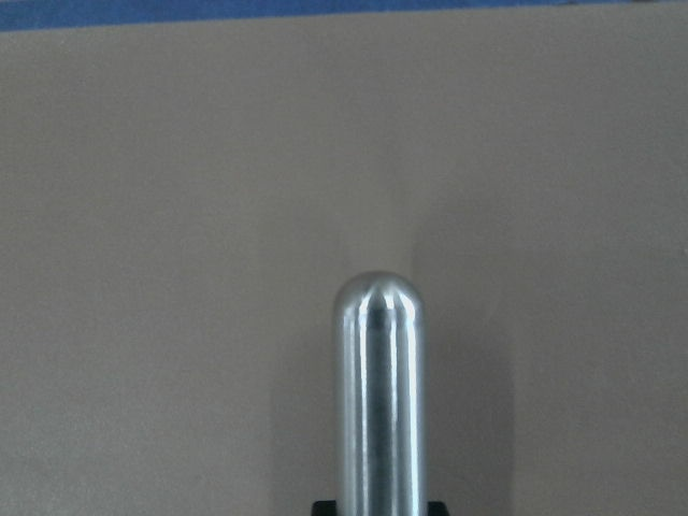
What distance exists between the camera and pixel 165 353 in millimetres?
172

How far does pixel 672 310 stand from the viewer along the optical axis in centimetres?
16.1

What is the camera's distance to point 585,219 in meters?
0.16

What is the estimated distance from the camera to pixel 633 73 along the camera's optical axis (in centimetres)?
15.6

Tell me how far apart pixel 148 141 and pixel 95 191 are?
2.5cm

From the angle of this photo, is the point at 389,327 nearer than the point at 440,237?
Yes

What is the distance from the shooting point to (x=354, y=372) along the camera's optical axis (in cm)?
13.3

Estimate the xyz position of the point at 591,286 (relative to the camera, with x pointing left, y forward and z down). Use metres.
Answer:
(-0.080, 0.162, 0.008)

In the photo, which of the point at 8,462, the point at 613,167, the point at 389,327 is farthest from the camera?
the point at 8,462

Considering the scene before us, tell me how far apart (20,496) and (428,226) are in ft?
0.57

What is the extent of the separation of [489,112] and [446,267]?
5.1 centimetres

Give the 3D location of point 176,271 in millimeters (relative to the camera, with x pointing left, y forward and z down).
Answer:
(57, 169, 4)

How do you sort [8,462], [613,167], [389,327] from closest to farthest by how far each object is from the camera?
[389,327], [613,167], [8,462]

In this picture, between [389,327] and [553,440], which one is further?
[553,440]

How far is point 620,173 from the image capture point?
0.16 m

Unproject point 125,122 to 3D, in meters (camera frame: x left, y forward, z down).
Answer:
(0.073, 0.166, -0.046)

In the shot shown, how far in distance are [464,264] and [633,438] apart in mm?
81

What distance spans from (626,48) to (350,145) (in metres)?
0.09

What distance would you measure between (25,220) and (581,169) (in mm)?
186

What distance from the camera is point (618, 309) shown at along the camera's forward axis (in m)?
0.16

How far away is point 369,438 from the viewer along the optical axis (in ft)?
0.43

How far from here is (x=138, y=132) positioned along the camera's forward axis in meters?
0.17
